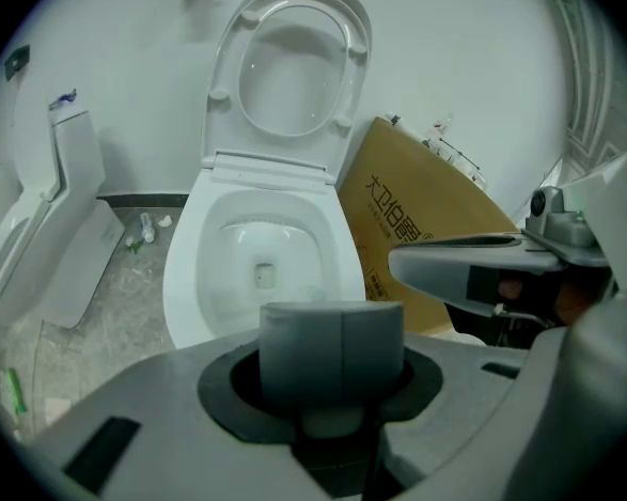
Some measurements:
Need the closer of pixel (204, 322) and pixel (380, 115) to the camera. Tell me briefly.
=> I'd say pixel (204, 322).
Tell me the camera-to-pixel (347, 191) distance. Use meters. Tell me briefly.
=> It's about 0.795m away.
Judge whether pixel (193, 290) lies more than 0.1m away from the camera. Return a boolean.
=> true
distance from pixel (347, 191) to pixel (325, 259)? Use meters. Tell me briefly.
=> The distance is about 0.555m.
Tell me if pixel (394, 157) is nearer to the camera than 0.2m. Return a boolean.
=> false
